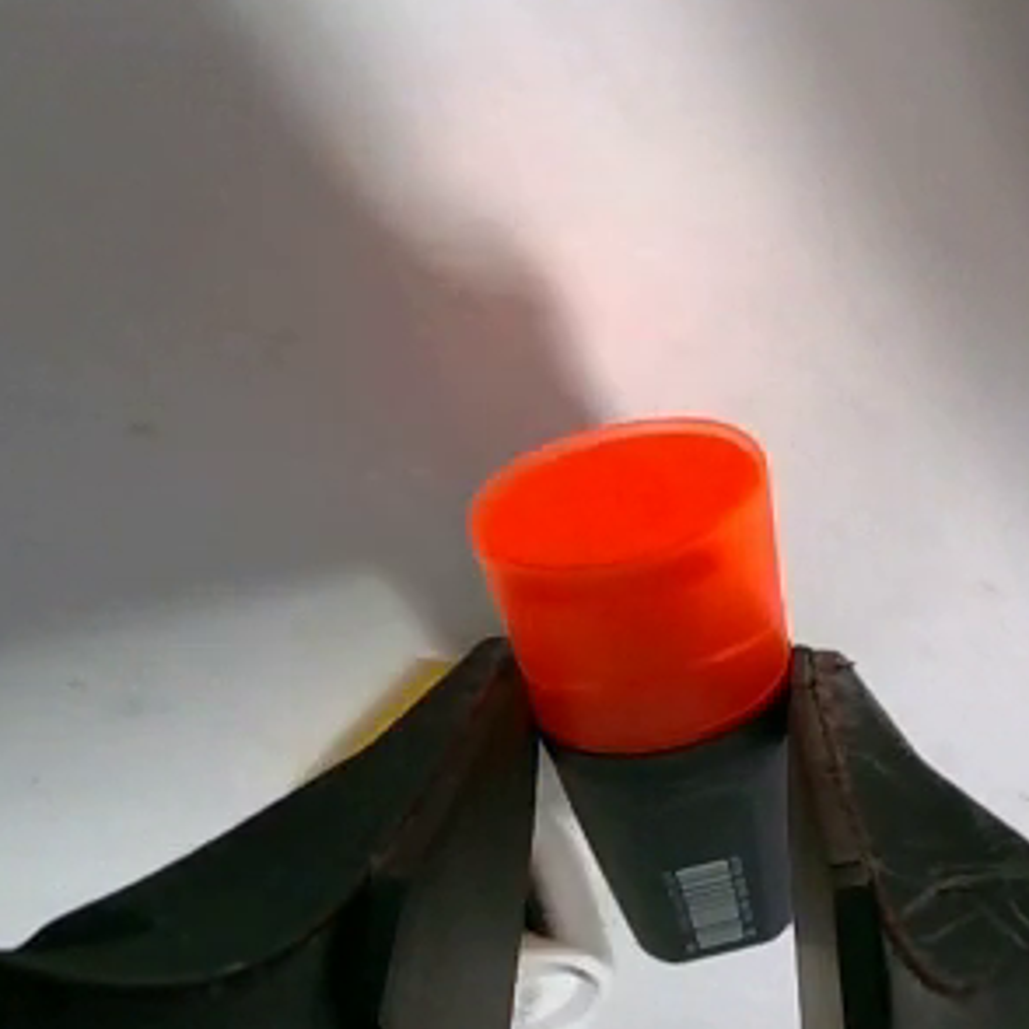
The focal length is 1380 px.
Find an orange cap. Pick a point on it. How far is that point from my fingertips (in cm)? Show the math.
Where the fingertips would meet: pixel (662, 675), depth ≈ 14.9 cm
Orange cap: pixel (624, 540), depth ≈ 12.3 cm
Ahead = object depth - fingertip depth = 12.3 - 14.9 = -2.6 cm
Right of the fingertips ≈ -0.2 cm
Down from the fingertips ≈ -1.5 cm
Total distance = √(ahead² + right² + down²) = √((-2.6)² + (-0.2)² + (-1.5)²) = 3.0 cm
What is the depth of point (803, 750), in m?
0.119
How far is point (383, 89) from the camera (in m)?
0.124
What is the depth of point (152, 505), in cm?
14.7
